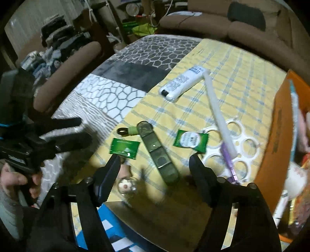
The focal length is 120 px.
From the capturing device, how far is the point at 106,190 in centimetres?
7.4

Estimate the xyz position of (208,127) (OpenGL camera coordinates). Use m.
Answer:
(0.095, -0.003, -0.192)

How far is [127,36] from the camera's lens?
1163mm

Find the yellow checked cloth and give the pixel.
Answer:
(240,70)

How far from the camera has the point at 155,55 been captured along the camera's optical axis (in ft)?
1.171

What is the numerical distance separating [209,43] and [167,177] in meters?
0.466

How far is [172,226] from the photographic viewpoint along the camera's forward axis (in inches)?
5.07

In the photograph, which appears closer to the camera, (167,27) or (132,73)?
(132,73)

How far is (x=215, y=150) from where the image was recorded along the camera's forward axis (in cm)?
17.0

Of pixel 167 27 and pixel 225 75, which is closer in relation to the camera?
pixel 225 75

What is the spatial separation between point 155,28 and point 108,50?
59.7 centimetres

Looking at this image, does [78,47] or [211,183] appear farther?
[78,47]

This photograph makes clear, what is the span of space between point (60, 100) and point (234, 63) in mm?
1004

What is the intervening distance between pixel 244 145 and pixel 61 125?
12.47 inches

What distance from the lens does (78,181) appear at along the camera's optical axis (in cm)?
19.7

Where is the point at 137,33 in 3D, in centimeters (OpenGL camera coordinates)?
(-19.3, 108.9, -109.6)

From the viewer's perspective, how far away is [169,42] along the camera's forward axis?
398mm

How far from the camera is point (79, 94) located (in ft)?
1.166
